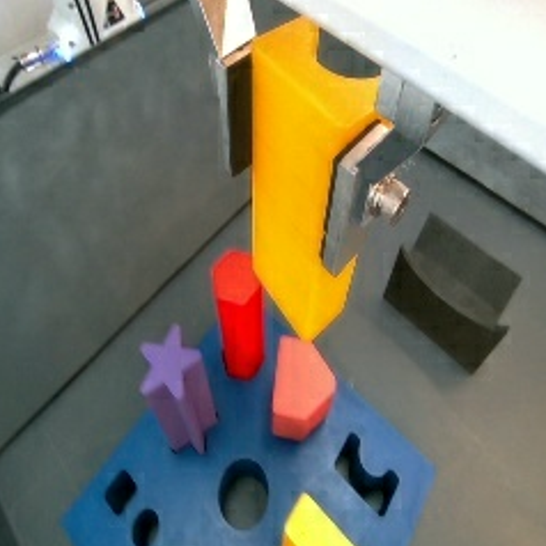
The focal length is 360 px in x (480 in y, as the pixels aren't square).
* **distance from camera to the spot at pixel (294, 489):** 30.6 cm
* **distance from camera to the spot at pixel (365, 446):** 32.3 cm
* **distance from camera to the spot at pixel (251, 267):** 28.6 cm
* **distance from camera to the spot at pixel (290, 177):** 14.0 cm
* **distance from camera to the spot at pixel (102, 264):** 40.9 cm
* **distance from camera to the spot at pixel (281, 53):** 12.8 cm
